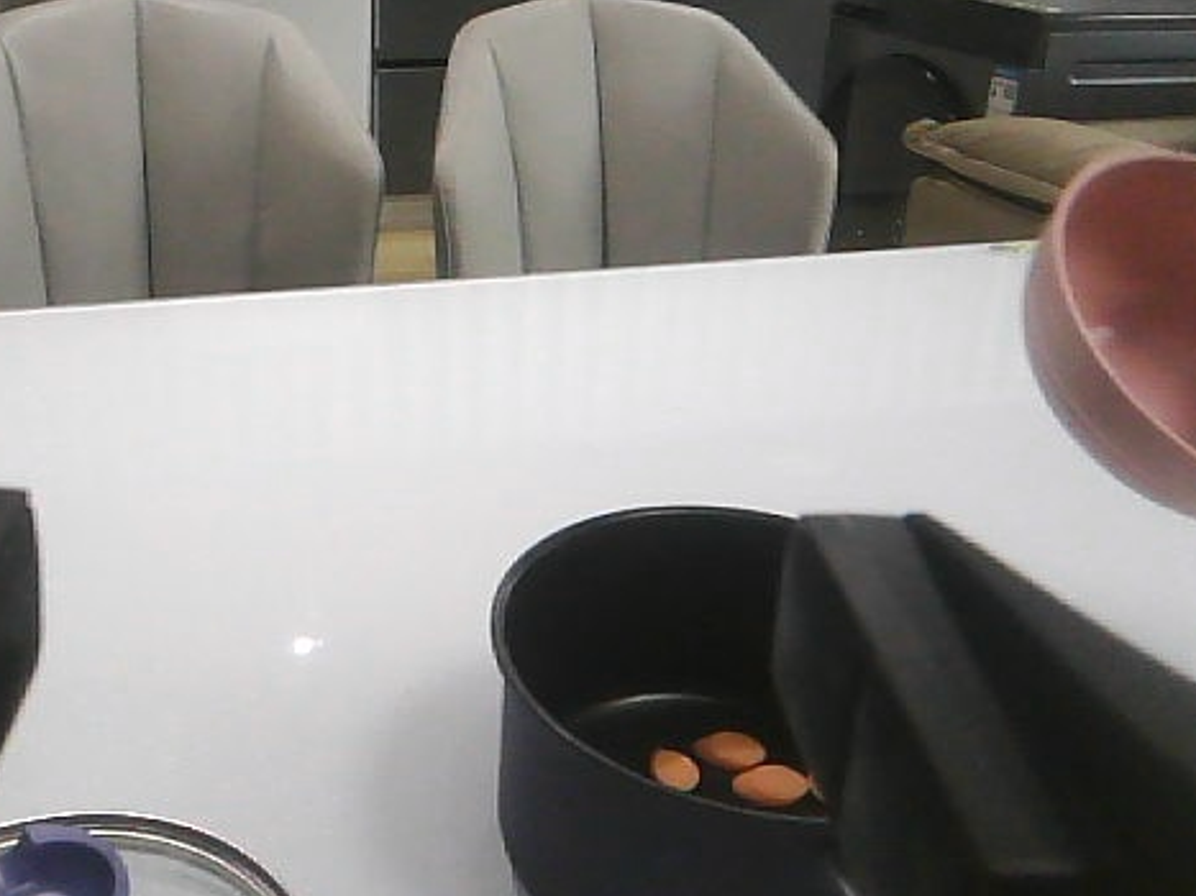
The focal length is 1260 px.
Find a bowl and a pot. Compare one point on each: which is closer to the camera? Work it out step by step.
Bowl: pixel (1128, 293), depth ≈ 46.1 cm
Pot: pixel (633, 620), depth ≈ 50.8 cm
Comparison: 46.1 < 50.8
Closer to the camera: bowl
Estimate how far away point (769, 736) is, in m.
0.496
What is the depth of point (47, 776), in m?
0.474
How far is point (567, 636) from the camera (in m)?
0.495
